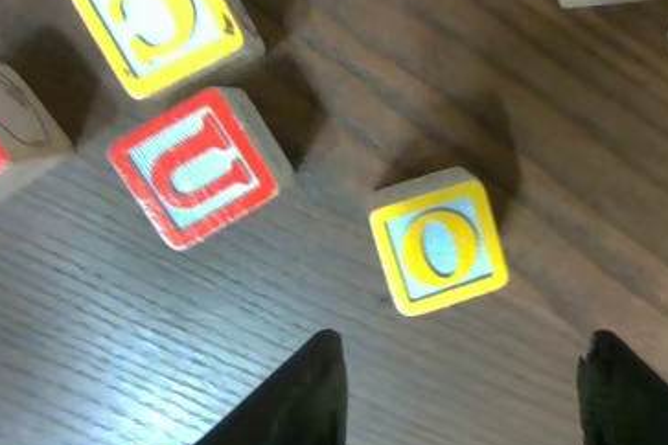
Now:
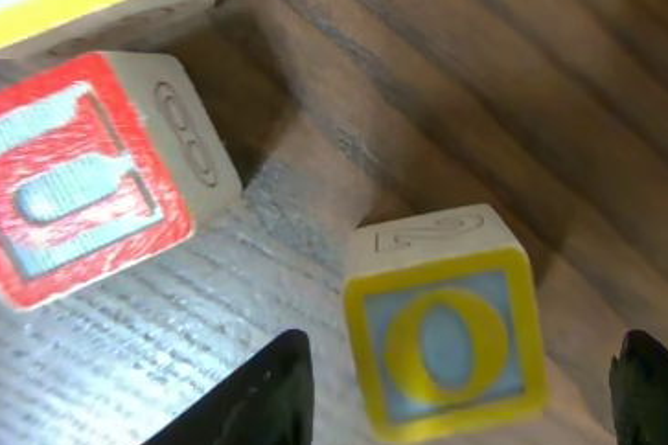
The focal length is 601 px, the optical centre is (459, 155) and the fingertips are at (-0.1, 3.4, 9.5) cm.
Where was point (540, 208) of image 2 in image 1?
[497, 167]
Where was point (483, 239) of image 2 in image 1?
[454, 180]
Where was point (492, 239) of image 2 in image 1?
[460, 179]
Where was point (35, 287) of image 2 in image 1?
[184, 234]
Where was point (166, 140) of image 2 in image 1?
[254, 138]
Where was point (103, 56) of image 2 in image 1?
[216, 89]
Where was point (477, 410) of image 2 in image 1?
[462, 289]
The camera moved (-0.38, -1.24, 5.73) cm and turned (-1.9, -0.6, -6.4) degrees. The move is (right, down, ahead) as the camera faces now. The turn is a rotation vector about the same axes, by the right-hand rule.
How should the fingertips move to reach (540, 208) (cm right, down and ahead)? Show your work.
Match in image 1: (497, 167)
Lens distortion: small
Without the rotation = (497, 167) rotated by (1.9, 0.6, 6.4) degrees = (503, 152)
Parallax in y = 152 - 208 = -56 px
Pixels from centre = 152 - 155 = -3 px
Depth = (focal length × move down - pixels from centre × move ahead) / parallax = (601 × (-1.24) - (-3) × 5.73) / (-56) = (-745.24 - (-17.19)) / (-56) = -728.05 / (-56) = 13.0 cm
Right of the camera = (x - centre x) × depth / focal length = (540 - 459) × 13.0 / 601 = 1.8 cm
Down from the camera = (y - centre y) × depth / focal length = (208 - 155) × 13.0 / 601 = 1.1 cm
From the fingertips = (right, down, depth) - fingertips = (1.8, 1.1, 13.0) - (-0.1, 3.4, 9.5) = (1.9, -2.3, 3.5) cm
Is that point where the fingertips would close? no
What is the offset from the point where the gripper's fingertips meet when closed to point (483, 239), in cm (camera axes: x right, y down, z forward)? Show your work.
Match in image 1: (454, 180)
Lens distortion: small
Without the rotation = (454, 180) rotated by (1.9, 0.6, 6.4) degrees = (459, 160)
Parallax in y = 160 - 239 = -79 px
Pixels from centre = 160 - 155 = 5 px
Depth = (focal length × move down - pixels from centre × move ahead) / parallax = (601 × (-1.24) - 5 × 5.73) / (-79) = (-745.24 - 28.65) / (-79) = -773.89 / (-79) = 9.8 cm
Right of the camera = (x - centre x) × depth / focal length = (483 - 459) × 9.8 / 601 = 0.4 cm
Down from the camera = (y - centre y) × depth / focal length = (239 - 155) × 9.8 / 601 = 1.4 cm
From the fingertips = (right, down, depth) - fingertips = (0.4, 1.4, 9.8) - (-0.1, 3.4, 9.5) = (0.5, -2.0, 0.3) cm
Is that point where the fingertips would close? maybe
